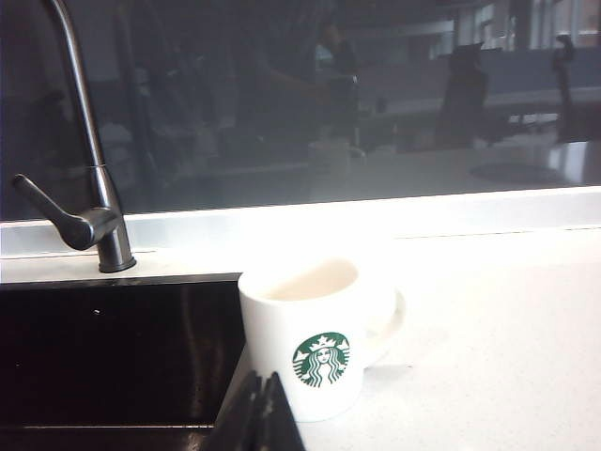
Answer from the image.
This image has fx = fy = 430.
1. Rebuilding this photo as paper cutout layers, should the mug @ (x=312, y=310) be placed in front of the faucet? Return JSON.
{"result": "yes"}
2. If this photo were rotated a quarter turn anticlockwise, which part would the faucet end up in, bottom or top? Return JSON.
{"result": "bottom"}
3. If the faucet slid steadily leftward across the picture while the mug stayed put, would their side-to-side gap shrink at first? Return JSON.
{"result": "no"}
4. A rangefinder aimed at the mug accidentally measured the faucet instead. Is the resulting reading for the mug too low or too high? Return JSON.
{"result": "too high"}
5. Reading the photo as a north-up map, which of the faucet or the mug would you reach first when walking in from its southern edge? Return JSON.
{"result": "the mug"}
